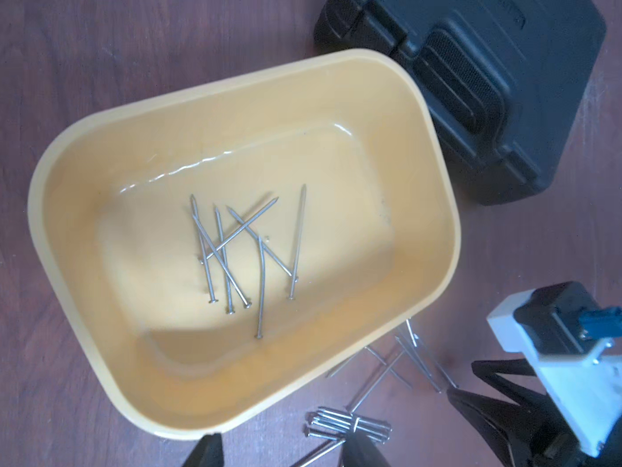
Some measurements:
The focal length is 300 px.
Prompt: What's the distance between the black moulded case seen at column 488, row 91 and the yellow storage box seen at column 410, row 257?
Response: 14 centimetres.

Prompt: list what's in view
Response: A yellow tub, metal nails, a black plastic case, gripper fingers and a black and white device with jaws, on a brown surface.

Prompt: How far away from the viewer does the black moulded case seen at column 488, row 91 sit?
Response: 23 centimetres.

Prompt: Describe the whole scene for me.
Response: A yellow rectangular tub with rounded corners sits on a dark reddish-brown wood-look surface, with several metal nails lying inside it. More nails are scattered and bunched on the surface below the tub, and a black plastic case is at the top right. Dark gripper fingers show at the bottom edge, and part of another device with black jaws and a white body is at the lower right.

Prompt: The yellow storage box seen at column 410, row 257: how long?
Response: 25 centimetres.

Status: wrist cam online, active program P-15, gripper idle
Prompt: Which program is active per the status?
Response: The active program is P-15.

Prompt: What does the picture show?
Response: It shows a view from above of a yellow tub holding some nails, with more nails, a black case and gripper parts around it on a brown surface.

